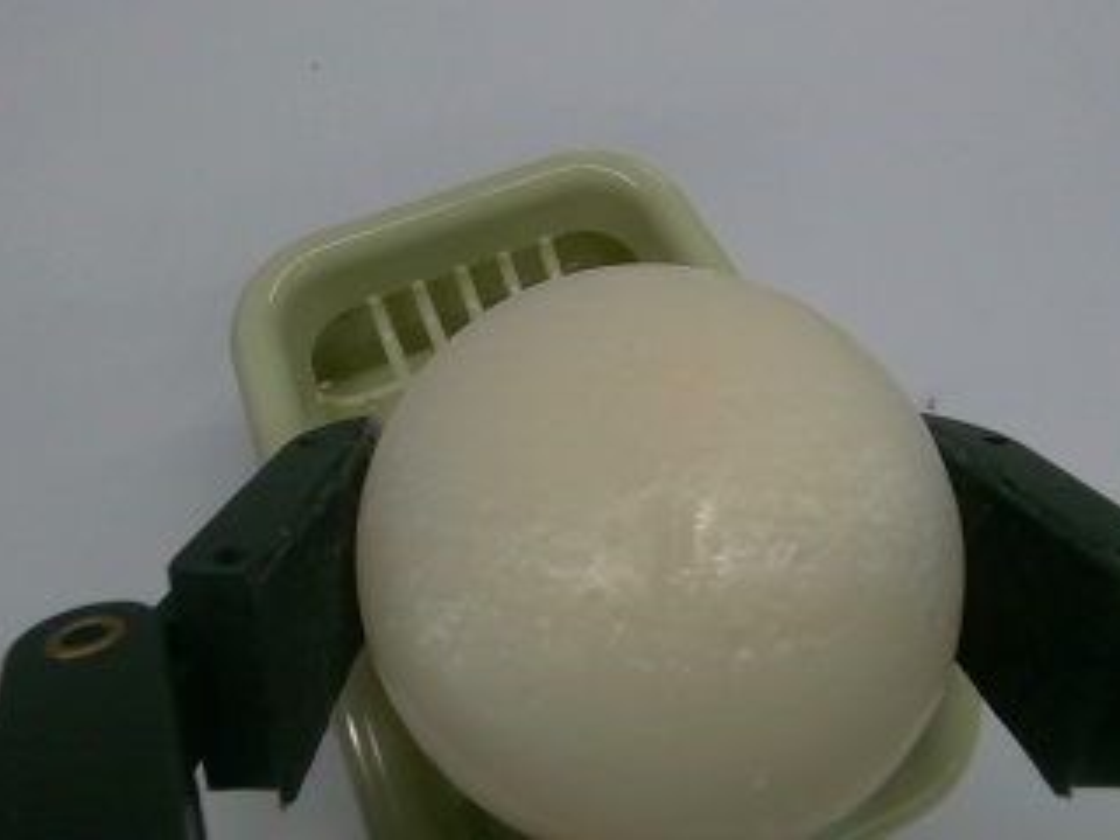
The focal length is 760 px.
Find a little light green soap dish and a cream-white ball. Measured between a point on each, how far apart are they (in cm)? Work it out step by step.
Little light green soap dish: pixel (358, 299), depth ≈ 14.2 cm
Cream-white ball: pixel (659, 530), depth ≈ 7.1 cm
Gap in the image plane ≈ 5.8 cm
Depth gap = 14.2 - 7.1 = 7.1 cm
Distance = sqrt(gap in the image plane^2 + depth gap^2) = sqrt(5.8^2 + 7.1^2) = 9.2 cm
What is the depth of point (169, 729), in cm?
5.4
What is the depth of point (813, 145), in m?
0.189
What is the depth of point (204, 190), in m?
0.184
